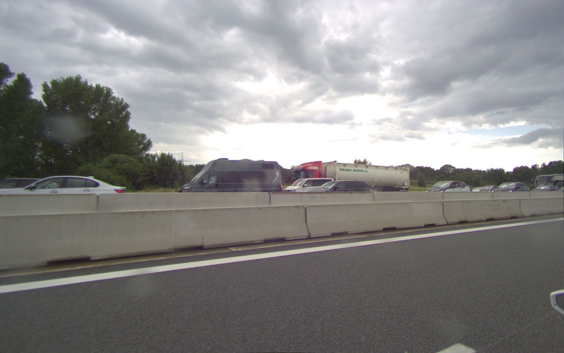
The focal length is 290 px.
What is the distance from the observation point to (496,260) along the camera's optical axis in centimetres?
556

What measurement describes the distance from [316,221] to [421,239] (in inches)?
106

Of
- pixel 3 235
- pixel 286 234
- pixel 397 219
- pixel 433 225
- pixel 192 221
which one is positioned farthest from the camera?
pixel 433 225

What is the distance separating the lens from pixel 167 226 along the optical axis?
235 inches

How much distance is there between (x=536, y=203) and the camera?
14710mm

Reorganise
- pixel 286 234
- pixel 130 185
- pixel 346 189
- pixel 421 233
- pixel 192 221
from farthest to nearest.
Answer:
1. pixel 346 189
2. pixel 130 185
3. pixel 421 233
4. pixel 286 234
5. pixel 192 221

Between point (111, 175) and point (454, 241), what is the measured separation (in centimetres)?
5858

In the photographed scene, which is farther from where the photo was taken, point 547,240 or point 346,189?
point 346,189

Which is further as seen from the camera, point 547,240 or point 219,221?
point 547,240

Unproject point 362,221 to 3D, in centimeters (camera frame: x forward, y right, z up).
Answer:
(857, 231, -120)

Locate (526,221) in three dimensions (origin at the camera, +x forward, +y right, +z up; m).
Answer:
(11.07, 9.29, -1.56)

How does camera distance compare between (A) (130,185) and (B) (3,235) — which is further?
(A) (130,185)

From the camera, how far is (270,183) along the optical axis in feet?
61.0

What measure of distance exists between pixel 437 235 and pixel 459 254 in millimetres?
2206

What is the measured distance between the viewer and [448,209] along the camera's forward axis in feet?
35.5

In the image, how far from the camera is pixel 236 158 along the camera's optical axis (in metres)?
17.7

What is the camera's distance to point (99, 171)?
56834mm

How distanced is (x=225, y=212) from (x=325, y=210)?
9.39ft

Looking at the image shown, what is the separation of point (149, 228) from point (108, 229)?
708 mm

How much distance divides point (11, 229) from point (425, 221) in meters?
10.7

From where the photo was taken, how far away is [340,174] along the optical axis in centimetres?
3156

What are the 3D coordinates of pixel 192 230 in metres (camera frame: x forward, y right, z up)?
(6.15, -1.95, -1.07)

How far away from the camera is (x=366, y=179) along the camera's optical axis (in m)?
33.7
